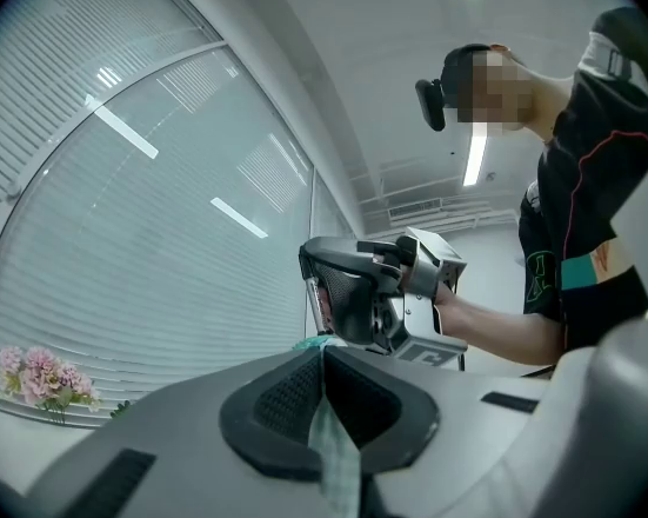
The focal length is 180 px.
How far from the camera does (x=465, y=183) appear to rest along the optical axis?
1941 mm

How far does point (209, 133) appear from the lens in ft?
1.689

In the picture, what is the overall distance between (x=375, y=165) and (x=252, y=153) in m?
2.296

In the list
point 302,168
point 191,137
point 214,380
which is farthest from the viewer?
point 302,168

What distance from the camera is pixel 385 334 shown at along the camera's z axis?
0.166m

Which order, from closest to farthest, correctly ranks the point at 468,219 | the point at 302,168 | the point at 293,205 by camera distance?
1. the point at 293,205
2. the point at 302,168
3. the point at 468,219

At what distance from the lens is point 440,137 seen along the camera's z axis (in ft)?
6.413

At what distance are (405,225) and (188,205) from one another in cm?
310.6

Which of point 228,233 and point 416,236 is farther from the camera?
point 228,233

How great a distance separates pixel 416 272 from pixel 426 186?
330.0cm

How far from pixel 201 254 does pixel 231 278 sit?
130mm

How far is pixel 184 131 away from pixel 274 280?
67.7 cm

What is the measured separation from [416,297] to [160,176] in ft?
2.082

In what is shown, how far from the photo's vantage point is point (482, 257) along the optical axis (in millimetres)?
2555

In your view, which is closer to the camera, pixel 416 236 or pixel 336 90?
pixel 416 236

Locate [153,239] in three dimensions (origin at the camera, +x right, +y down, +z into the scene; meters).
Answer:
(-0.428, -0.047, 0.339)

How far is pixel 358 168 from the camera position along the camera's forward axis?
2621 millimetres

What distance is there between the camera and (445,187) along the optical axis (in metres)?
2.668

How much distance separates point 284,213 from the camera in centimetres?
91.8

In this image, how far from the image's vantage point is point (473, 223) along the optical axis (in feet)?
8.544

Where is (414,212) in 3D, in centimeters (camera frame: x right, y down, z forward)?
(153.1, -77.8, 277.3)

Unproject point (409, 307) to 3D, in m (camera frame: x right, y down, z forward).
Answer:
(0.077, 0.044, 0.148)

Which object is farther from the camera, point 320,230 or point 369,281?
point 320,230
